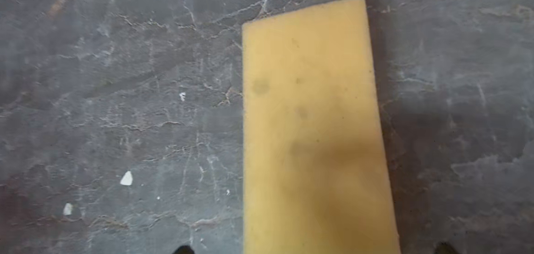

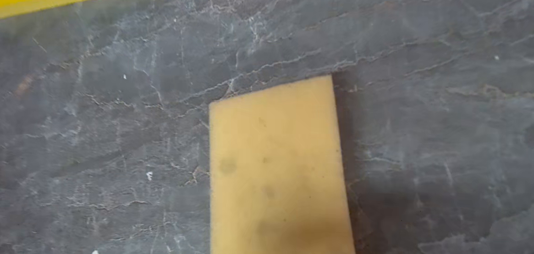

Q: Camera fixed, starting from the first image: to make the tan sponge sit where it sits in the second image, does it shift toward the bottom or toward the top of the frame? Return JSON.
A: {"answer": "toward the bottom"}
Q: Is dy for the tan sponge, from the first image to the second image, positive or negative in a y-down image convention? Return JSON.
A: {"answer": "positive"}
